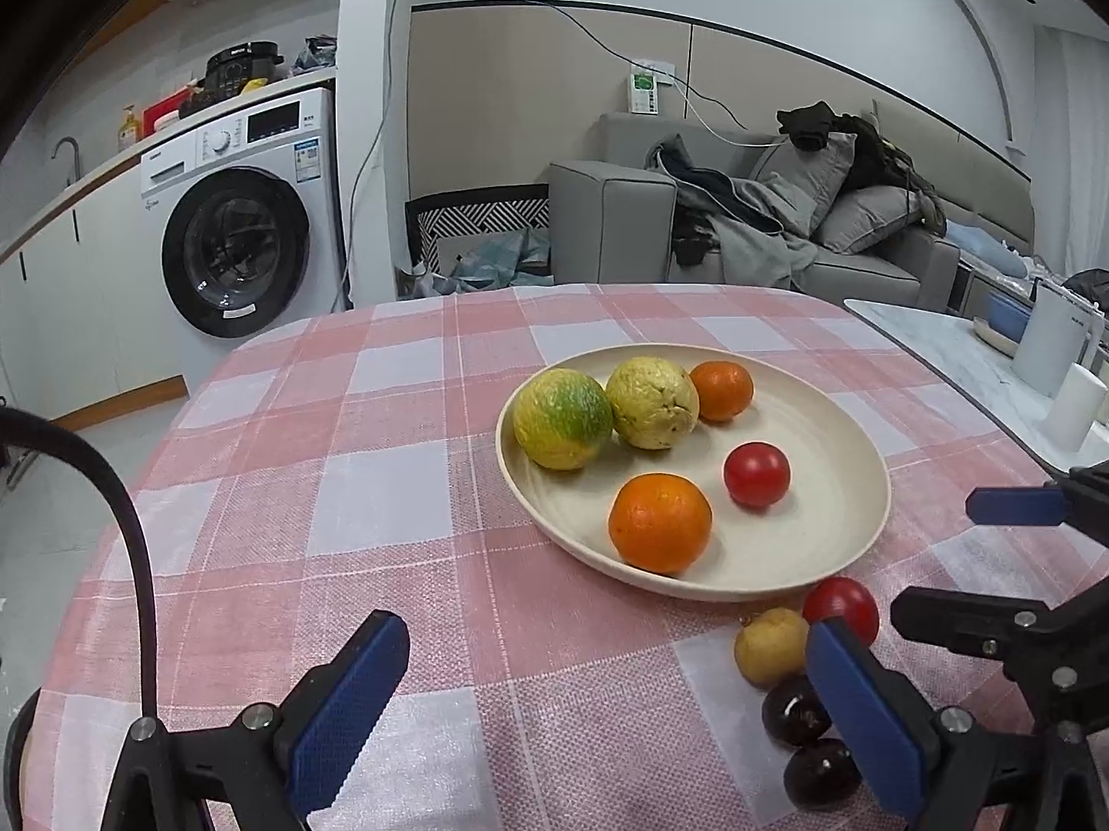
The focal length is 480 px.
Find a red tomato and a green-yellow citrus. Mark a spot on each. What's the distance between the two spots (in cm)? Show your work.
Red tomato: at (757, 475), depth: about 20.5 cm
Green-yellow citrus: at (564, 417), depth: about 20.4 cm
Difference in the image plane: about 8.9 cm
Depth difference = 20.5 - 20.4 = 0.1 cm
Straight-line distance = sqrt(difference in the image plane^2 + depth difference^2) = sqrt(8.9^2 + 0.1^2) = 8.9 cm
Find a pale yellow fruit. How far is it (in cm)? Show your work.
Location: (653, 403)
Edges: (642, 356), (666, 450)
Size in the image = sqrt((666 - 642)^2 + (450 - 356)^2) = 97 px
Real size: about 4.7 cm
Distance = focal length * real size / size in the image = 480 * 4.7 / 97 = 23.3 cm
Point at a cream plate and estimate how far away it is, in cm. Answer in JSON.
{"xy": [820, 535], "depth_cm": 20.8}
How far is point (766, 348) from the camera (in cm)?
38.1
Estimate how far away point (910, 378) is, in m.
0.370
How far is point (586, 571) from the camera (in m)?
0.193
